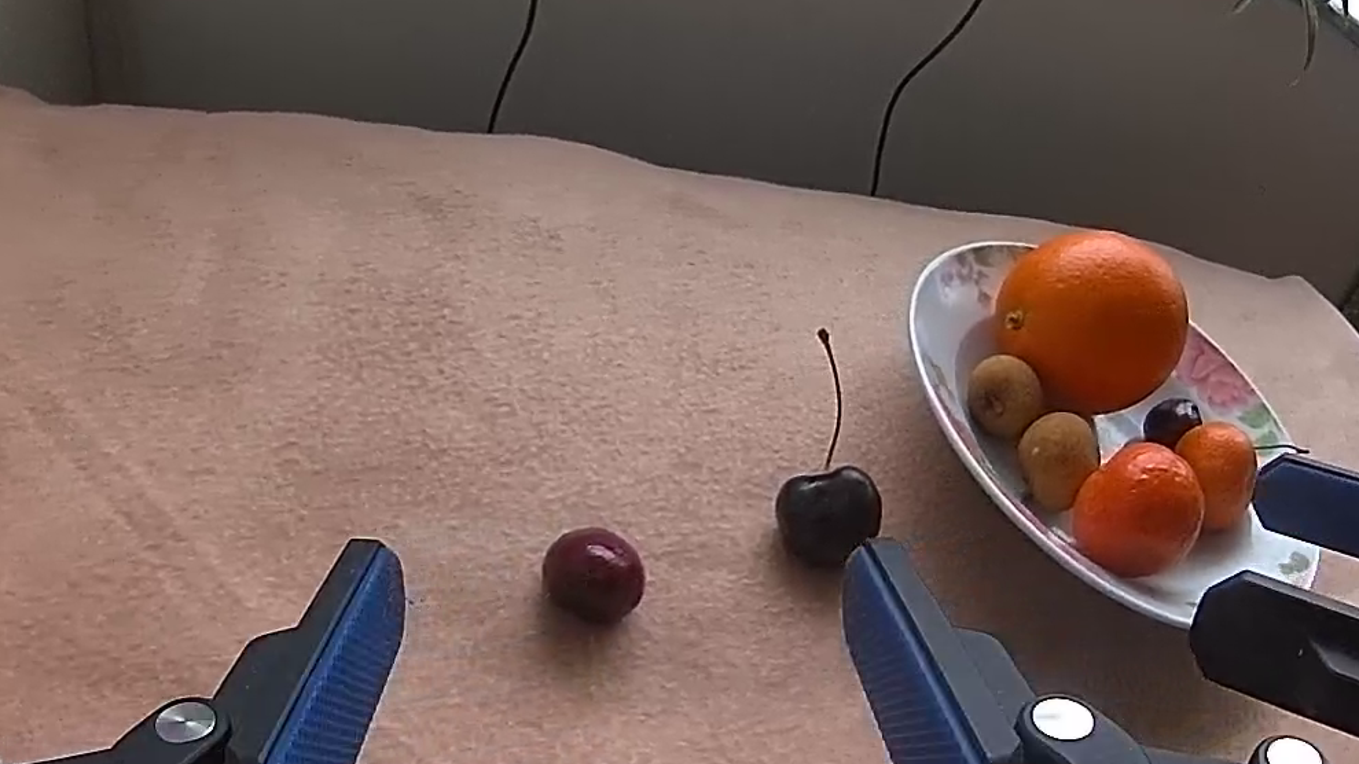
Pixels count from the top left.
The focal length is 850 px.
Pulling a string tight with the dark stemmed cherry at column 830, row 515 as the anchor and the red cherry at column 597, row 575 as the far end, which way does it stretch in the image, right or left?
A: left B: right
A: left
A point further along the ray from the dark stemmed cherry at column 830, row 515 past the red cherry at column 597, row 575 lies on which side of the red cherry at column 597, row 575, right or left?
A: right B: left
B: left
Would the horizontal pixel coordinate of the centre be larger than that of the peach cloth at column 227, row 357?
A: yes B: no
A: yes
